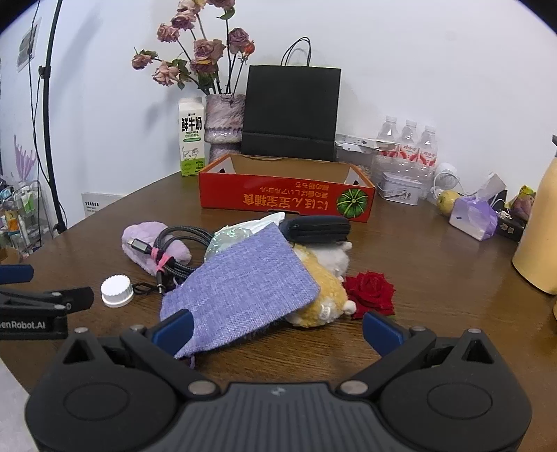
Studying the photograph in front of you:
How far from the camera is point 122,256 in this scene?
318 millimetres

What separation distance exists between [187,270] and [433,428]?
0.879 ft

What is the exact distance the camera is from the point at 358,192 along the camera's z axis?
0.442 m

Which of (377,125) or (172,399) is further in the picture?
(377,125)

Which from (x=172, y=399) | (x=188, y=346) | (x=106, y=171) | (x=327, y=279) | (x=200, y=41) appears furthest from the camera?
(x=106, y=171)

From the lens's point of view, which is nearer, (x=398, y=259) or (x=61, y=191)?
(x=398, y=259)

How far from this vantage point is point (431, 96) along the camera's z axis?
0.566 metres

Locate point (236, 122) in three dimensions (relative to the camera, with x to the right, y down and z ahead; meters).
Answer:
(-0.119, -0.357, 0.654)

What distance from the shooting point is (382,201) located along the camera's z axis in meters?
0.613

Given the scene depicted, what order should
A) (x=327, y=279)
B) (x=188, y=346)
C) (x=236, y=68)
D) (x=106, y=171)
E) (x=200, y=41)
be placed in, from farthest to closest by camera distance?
(x=106, y=171)
(x=236, y=68)
(x=200, y=41)
(x=327, y=279)
(x=188, y=346)

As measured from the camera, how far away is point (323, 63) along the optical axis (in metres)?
0.606

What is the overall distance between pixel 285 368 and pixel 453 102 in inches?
32.68

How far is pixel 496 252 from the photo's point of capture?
16.48 inches

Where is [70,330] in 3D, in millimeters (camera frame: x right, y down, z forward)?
(-216, 82, 193)

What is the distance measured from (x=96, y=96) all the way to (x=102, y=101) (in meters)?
0.062

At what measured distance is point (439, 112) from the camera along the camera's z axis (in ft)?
1.908

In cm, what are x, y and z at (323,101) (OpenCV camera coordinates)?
(11.0, -37.5, 56.7)

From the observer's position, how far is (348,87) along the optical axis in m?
0.627

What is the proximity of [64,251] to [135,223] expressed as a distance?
14.4cm

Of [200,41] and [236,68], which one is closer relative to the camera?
[200,41]

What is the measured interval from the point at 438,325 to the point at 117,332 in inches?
13.16

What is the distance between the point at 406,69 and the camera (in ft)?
1.798

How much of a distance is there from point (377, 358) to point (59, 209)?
0.997 meters
